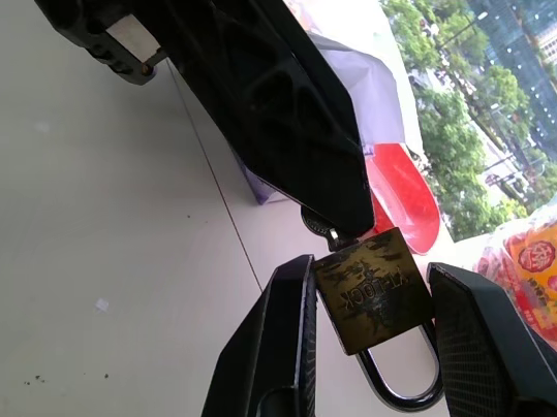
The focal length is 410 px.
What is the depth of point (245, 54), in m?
0.08
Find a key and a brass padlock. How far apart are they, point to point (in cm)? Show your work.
Key: at (317, 224), depth ≈ 10.0 cm
Brass padlock: at (374, 290), depth ≈ 10.0 cm
Offset across the image ≈ 2.1 cm
Depth offset = 10.0 − 10.0 = 0.0 cm
Distance = √(offset across the image² + depth offset²) = √(2.1² + 0.0²) = 2.1 cm
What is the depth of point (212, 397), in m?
0.06
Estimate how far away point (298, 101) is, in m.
0.08
